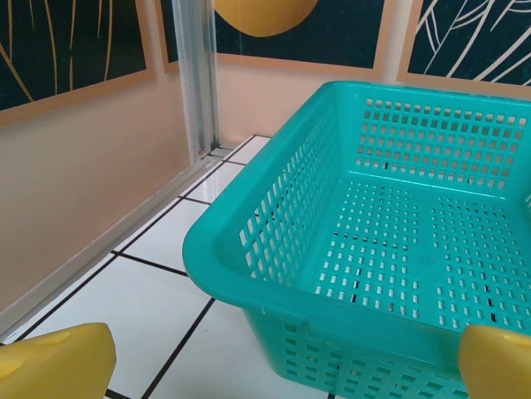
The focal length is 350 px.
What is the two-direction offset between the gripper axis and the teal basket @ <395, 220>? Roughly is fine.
11 cm right and 9 cm down.
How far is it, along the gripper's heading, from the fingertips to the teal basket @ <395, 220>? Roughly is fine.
24 cm.
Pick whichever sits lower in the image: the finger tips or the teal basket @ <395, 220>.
The finger tips.
